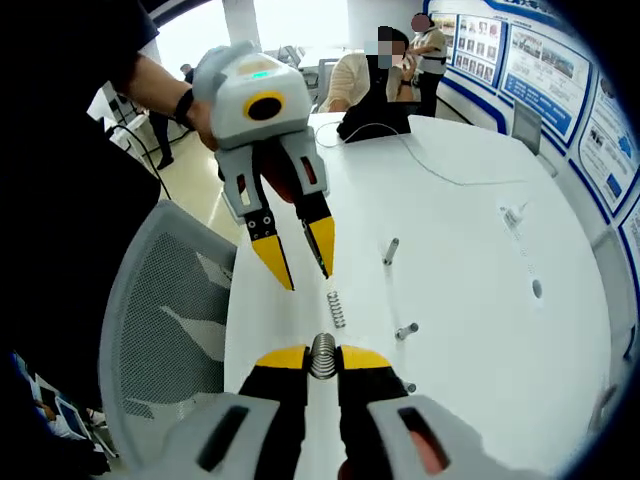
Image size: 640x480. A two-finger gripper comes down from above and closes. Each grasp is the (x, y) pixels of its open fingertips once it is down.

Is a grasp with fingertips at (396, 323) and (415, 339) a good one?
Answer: Yes

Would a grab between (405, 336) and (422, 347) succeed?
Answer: No

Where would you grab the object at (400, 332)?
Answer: [[400, 320], [411, 342]]

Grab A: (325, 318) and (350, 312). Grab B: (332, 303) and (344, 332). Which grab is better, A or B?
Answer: A

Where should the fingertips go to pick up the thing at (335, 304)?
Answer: [[316, 313], [354, 303]]

